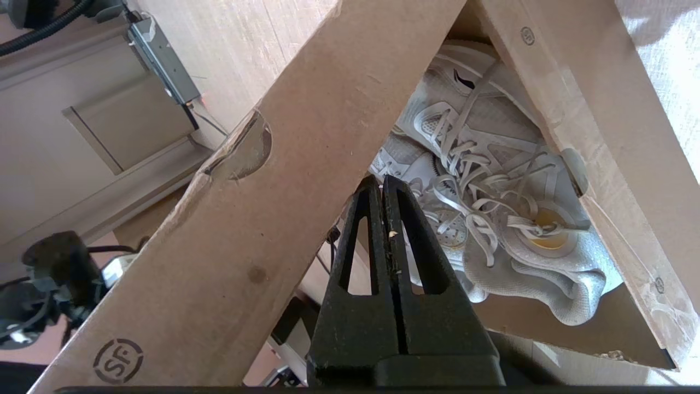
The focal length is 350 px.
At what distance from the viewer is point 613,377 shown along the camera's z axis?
445 mm

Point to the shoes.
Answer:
(493,219)

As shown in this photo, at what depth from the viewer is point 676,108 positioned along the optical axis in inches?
9.21

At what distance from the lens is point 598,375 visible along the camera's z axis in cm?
46.0

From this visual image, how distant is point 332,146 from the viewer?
0.111m

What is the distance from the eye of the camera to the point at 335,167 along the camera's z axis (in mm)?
110

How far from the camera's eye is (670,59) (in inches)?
8.75

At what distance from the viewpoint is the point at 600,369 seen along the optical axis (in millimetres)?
454
